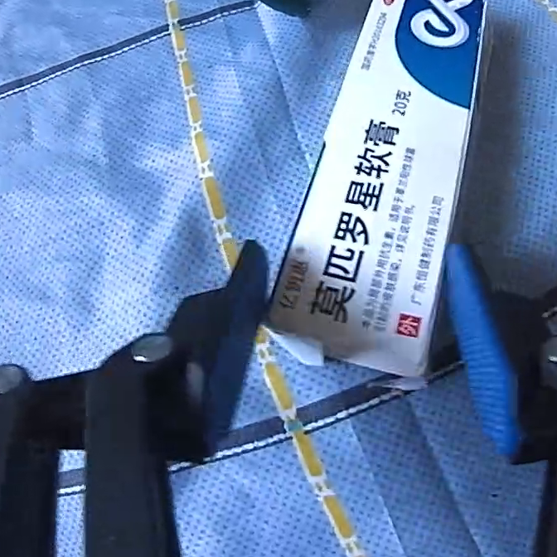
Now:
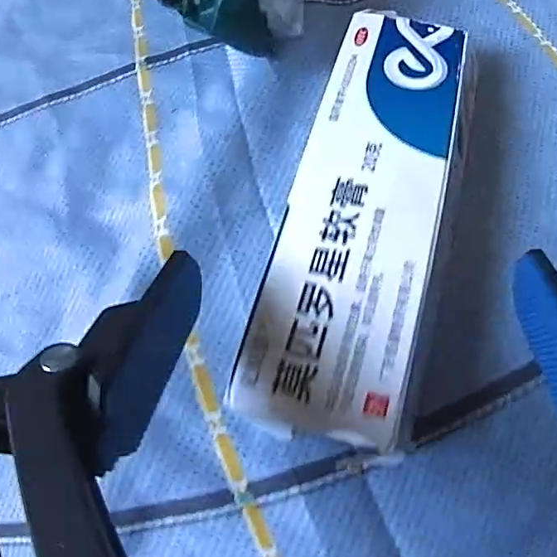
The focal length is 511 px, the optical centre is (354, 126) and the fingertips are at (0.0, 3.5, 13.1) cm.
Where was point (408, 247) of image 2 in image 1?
[436, 183]
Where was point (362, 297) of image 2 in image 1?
[395, 226]
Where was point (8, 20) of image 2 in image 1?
out of view
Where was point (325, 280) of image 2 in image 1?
[360, 210]
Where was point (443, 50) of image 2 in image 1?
[464, 13]
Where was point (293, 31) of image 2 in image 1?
out of view
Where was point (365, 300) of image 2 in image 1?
[398, 229]
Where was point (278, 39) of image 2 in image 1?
[311, 0]
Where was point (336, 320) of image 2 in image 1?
[371, 246]
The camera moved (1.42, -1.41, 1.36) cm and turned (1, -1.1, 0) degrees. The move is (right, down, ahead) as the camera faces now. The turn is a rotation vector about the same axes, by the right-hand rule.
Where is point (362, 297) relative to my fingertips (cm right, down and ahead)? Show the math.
Match in image 1: (395, 226)
Lens distortion: too large to triangulate
Depth by eye ≈ 11.5 cm
Right of the camera ≈ 0.2 cm
Down from the camera ≈ 4.0 cm
Offset = (right, down, depth) - fingertips = (0.2, 4.0, 11.5) - (0.0, 3.5, 13.1) = (0.2, 0.5, -1.6) cm
Between the fingers? yes
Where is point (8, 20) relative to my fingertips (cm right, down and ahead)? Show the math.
Match in image 1: out of view, so can't triangulate
Depth by eye ≈ 22.2 cm
Right of the camera ≈ -18.4 cm
Down from the camera ≈ -5.7 cm
Offset = (right, down, depth) - fingertips = (-18.4, -5.7, 22.2) - (0.0, 3.5, 13.1) = (-18.4, -9.2, 9.1) cm
Between the fingers? no
